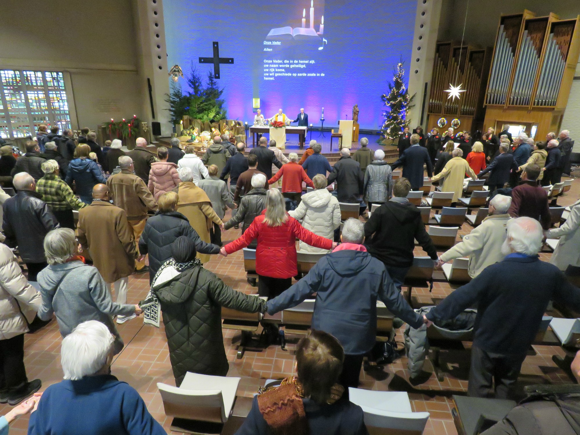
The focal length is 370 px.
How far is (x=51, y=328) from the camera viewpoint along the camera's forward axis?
401 centimetres

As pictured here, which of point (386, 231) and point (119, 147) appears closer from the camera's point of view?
point (386, 231)

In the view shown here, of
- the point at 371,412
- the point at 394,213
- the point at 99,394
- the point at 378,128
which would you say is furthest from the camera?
the point at 378,128

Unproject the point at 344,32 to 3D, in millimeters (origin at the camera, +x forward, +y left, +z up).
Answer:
(15969, -2372, 8090)

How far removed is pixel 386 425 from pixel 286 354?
167 cm

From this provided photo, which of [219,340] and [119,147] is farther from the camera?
[119,147]

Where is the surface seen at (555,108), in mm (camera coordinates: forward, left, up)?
(11383, -8247, 3377)

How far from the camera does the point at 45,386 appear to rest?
3117 mm

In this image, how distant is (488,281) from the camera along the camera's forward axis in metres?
2.28

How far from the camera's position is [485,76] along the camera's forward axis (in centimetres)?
1316

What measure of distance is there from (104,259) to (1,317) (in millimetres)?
1121

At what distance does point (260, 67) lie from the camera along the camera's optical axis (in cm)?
1650

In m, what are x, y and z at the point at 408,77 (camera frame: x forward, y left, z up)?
(15.23, -4.94, 5.84)

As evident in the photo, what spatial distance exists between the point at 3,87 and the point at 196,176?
963 cm

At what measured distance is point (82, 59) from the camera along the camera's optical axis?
13.1 metres

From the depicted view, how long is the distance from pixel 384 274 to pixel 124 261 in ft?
9.00

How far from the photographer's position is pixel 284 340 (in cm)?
363

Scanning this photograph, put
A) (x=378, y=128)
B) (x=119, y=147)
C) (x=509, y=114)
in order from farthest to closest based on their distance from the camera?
1. (x=378, y=128)
2. (x=509, y=114)
3. (x=119, y=147)

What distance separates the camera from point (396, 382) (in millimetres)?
3148

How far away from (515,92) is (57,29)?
15373mm

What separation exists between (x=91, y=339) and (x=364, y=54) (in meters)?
17.0

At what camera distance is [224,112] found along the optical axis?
15.2m

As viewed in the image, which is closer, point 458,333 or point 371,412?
point 371,412
